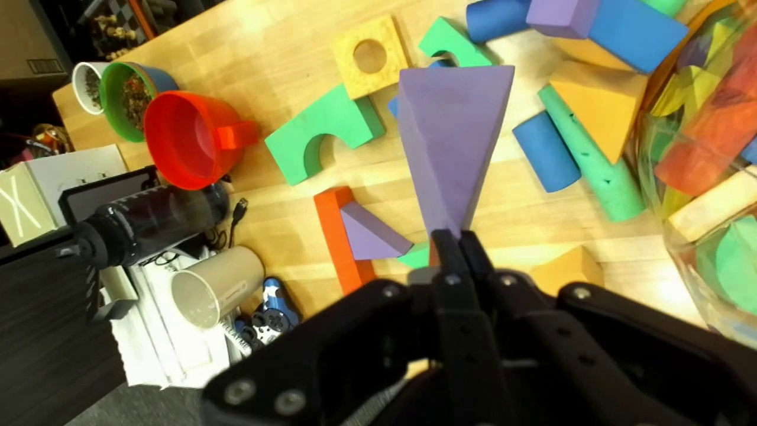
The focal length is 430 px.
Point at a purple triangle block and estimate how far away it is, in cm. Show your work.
Location: (377, 243)
Opposite edges: (353, 258), (381, 221)
Span in the image = sqrt((381 - 353)^2 + (258 - 221)^2) = 46 px
Real span ≈ 6.2 cm
Depth = focal length * real span / span in the image = 430 * 6.2 / 46 = 58.0 cm
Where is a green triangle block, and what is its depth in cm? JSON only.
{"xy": [414, 258], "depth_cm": 54.5}
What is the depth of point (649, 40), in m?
0.316
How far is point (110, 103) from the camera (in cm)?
68.5
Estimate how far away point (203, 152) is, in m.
0.703
